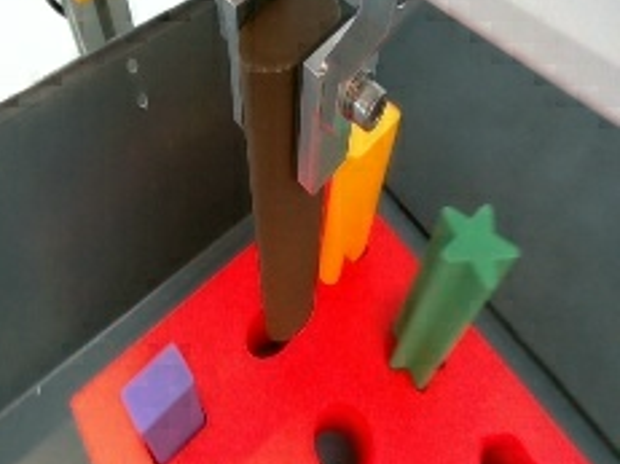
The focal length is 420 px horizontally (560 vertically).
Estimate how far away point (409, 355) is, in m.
0.251
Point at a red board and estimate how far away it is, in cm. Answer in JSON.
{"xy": [425, 454], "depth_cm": 24.4}
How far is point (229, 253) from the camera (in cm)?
36.1
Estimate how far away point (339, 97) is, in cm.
12.0
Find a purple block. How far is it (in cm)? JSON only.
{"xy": [162, 403], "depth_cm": 20.7}
